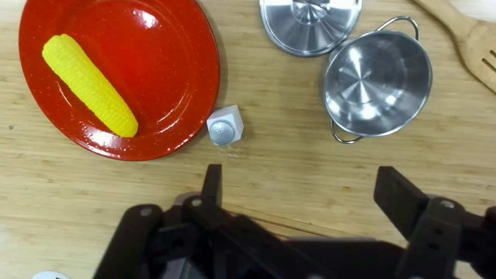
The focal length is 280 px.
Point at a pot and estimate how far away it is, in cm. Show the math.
Position in the image: (378, 73)
Edge pixels: (360, 36), (392, 132)
Size in pixels = sqrt((392 - 360)**2 + (132 - 36)**2) = 101 px
Real size ~ 12.0 cm
Depth = focal length * real size / size in pixels = 280 * 12.0 / 101 = 33.3 cm
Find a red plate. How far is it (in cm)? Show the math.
Position in the image: (145, 39)
Edge pixels: (26, 80), (219, 80)
Size in pixels = 219 - 26 = 193 px
Real size ~ 24.9 cm
Depth = focal length * real size / size in pixels = 280 * 24.9 / 193 = 36.1 cm
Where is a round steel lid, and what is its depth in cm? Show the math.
Position in the image: (309, 25)
Edge pixels: (265, 28), (352, 28)
Size in pixels = 352 - 265 = 87 px
Real size ~ 10.8 cm
Depth = focal length * real size / size in pixels = 280 * 10.8 / 87 = 34.8 cm
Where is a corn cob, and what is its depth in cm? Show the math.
Position in the image: (66, 58)
Edge pixels: (78, 98), (104, 76)
Size in pixels = sqrt((104 - 78)**2 + (98 - 76)**2) = 34 px
Real size ~ 4.1 cm
Depth = focal length * real size / size in pixels = 280 * 4.1 / 34 = 33.8 cm
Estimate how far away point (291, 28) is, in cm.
35.7
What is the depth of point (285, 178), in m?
0.438
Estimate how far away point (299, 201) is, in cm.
45.1
